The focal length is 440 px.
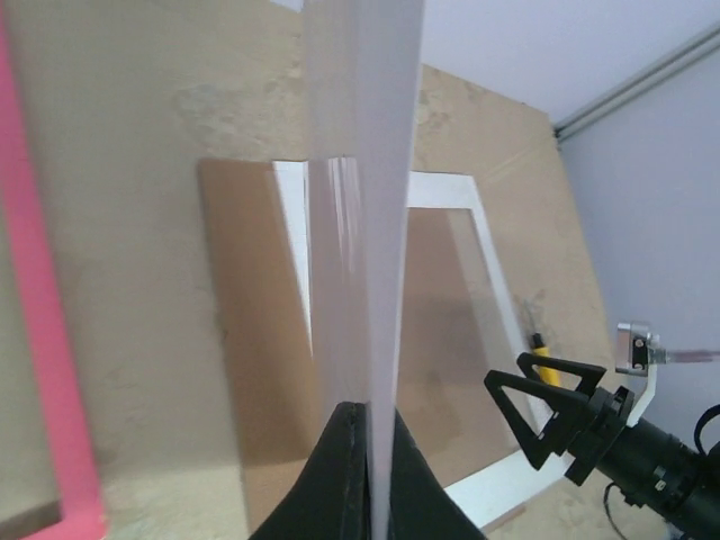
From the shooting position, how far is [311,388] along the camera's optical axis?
1.290 ft

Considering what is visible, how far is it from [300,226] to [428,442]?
25.2cm

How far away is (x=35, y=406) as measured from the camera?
287 millimetres

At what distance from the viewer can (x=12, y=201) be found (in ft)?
0.991

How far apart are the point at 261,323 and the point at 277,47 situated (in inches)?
12.53

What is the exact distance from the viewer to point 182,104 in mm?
410

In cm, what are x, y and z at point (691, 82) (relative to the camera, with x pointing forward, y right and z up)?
(68.5, 51.9, 29.7)

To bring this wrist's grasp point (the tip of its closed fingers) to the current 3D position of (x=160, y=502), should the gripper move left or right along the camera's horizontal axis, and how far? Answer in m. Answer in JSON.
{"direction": "left", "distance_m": 0.144}

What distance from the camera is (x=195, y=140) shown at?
0.406m

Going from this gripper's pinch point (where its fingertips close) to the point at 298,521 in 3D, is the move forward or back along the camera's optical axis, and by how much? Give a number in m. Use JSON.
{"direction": "back", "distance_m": 0.044}

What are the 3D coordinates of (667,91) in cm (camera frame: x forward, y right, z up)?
(71.2, 50.1, 29.4)

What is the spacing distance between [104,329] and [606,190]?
2.649 ft

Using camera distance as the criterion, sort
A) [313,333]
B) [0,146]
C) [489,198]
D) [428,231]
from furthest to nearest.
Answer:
[489,198] → [428,231] → [313,333] → [0,146]

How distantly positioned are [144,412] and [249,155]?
249mm

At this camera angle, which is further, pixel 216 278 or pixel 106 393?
pixel 216 278

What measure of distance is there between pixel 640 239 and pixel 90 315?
79.3 cm

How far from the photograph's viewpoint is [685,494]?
0.308 m

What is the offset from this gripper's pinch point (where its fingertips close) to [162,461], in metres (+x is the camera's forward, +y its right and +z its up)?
(0.221, -0.146, -0.104)

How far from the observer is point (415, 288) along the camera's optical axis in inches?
19.51

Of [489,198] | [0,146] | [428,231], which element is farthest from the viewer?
[489,198]

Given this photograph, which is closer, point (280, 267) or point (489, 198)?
point (280, 267)

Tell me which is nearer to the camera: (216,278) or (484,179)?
(216,278)

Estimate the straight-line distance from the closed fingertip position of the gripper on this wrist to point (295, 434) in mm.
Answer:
302

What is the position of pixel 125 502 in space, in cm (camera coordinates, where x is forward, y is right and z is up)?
(29.7, -16.2, -15.8)

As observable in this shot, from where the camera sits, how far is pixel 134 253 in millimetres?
348

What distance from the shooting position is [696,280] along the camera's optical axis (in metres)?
0.664

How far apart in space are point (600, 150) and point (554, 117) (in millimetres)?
107
